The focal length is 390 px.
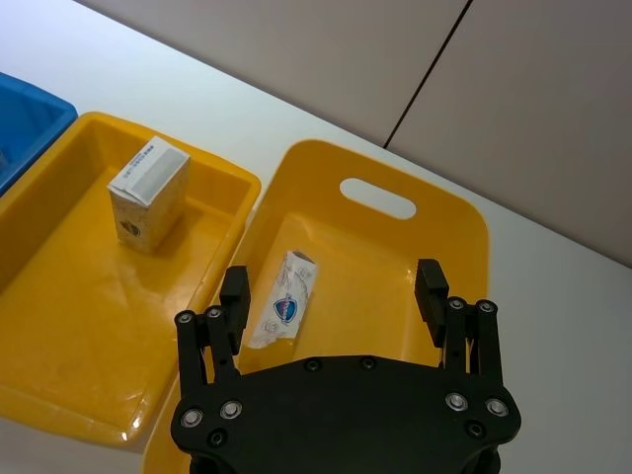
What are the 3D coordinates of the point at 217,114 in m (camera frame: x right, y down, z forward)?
(-0.122, -0.149, 0.474)

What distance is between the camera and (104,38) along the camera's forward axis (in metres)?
0.485

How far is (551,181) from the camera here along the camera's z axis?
45.1 cm

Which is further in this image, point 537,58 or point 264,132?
point 264,132

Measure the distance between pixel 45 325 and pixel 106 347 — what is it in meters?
0.052

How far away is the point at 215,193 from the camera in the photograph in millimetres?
387

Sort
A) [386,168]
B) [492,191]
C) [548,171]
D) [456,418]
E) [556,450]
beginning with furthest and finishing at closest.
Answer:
[492,191] > [548,171] > [556,450] > [386,168] > [456,418]

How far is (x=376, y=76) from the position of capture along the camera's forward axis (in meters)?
0.440

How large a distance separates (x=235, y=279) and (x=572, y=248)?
1.714 ft

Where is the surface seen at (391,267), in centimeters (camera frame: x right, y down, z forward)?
(8.3, 3.5, 43.7)

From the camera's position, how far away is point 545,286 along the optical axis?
485 millimetres

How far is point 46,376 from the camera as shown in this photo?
0.304 metres

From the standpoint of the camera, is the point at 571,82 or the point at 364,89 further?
the point at 364,89

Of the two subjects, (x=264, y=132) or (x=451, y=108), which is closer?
(x=451, y=108)

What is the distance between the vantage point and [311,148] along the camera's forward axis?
347 millimetres

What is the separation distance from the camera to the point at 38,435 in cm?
29.0

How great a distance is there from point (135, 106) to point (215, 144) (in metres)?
0.103

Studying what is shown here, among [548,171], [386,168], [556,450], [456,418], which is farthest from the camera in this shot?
[548,171]

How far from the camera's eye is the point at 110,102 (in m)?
0.443

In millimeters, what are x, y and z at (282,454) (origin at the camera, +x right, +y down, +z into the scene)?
(-8, 53, 94)

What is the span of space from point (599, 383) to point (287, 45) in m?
0.534

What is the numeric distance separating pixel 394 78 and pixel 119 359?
0.391m

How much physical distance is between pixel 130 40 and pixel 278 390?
0.535 meters
